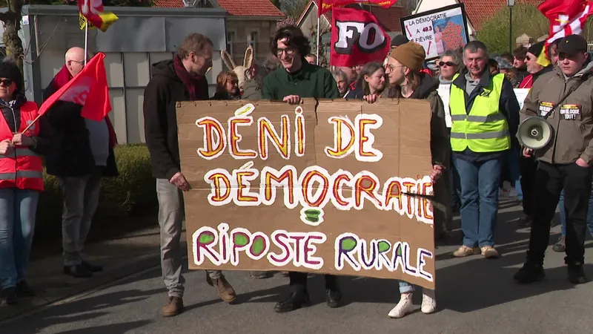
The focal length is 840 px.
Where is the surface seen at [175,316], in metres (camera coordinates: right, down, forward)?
(-0.87, 1.07, 5.98)

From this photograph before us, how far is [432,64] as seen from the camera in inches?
595

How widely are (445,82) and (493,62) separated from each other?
2.69 feet

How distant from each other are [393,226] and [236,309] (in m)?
1.37

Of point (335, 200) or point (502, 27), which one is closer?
point (335, 200)

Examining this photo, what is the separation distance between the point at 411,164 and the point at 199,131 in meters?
1.45

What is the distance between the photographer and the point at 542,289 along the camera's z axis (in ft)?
21.4

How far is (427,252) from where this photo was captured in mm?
5480

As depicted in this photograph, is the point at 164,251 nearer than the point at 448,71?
Yes

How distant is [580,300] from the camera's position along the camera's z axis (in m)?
6.20

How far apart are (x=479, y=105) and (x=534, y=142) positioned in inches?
40.3

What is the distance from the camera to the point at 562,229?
809 cm

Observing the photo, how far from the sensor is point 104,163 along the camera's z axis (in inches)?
287

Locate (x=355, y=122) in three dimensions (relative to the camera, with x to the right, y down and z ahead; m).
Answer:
(0.39, -0.30, 5.58)

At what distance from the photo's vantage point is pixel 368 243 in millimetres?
5688

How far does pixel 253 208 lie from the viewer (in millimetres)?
5824

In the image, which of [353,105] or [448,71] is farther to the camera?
[448,71]

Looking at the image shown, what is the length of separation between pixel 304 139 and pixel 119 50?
824 cm

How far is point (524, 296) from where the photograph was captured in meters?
6.35

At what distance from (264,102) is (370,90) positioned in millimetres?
1542

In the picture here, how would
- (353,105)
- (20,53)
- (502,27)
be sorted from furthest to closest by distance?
(502,27) → (20,53) → (353,105)

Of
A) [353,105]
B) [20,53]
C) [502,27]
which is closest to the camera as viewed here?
[353,105]

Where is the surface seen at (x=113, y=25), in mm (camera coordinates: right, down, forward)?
(-2826, -2175, 12883)
